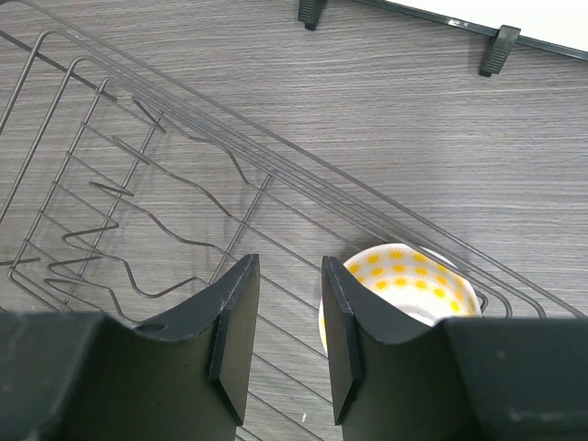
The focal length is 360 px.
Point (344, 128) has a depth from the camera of 29.9 centimeters.
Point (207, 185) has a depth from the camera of 32.0 centimeters.
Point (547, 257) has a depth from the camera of 27.9 centimeters.
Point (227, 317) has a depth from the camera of 8.3 centimeters.
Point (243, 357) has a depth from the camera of 10.5 centimeters.
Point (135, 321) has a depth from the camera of 33.6 centimeters.
